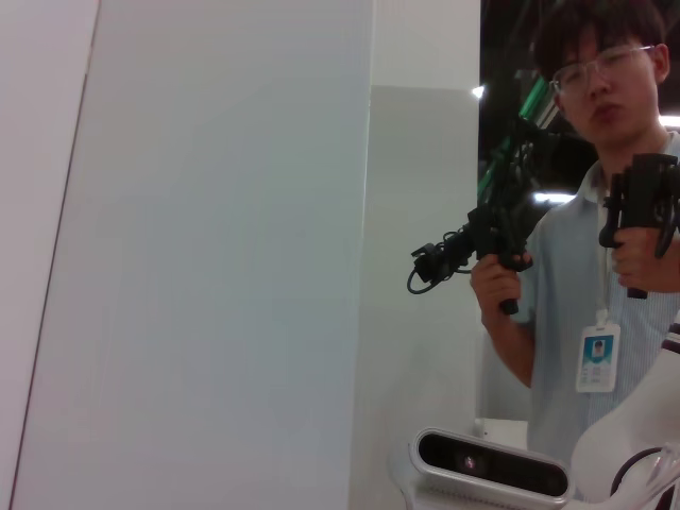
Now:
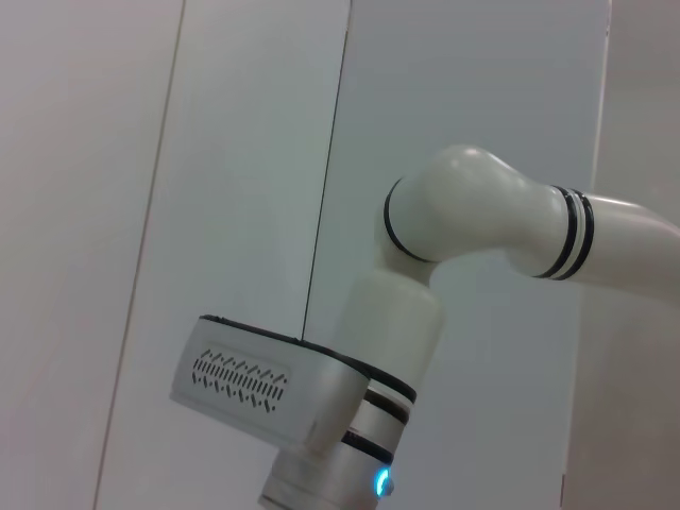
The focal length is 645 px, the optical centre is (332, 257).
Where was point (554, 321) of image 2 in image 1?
[326, 415]
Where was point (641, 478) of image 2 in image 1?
out of view
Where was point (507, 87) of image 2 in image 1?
[272, 159]
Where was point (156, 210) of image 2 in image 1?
out of view
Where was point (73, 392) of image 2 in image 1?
out of view
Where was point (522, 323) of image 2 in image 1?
[293, 420]
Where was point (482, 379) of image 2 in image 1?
[250, 492]
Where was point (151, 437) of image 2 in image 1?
out of view
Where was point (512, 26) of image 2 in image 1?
[275, 95]
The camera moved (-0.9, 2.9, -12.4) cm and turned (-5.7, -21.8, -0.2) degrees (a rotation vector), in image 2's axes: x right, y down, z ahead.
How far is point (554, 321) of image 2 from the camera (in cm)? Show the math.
In image 1: (326, 415)
Lens distortion: small
Without the rotation = (326, 415) rotated by (5.7, 21.8, 0.2) degrees = (580, 357)
Shift in y = 357 - 321 = 36 px
Pixels from centre = 357 - 257 = 100 px
Depth = (focal length · move down - pixels from centre · move ahead) / shift = (645 · 2.9 - 100 · (-12.4)) / 36 = (1870.5 - (-1240)) / 36 = 3110.5 / 36 = 86.4 cm
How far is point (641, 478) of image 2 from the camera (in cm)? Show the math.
In image 1: out of view, so can't triangulate
Depth by eye ≈ 150.5 cm
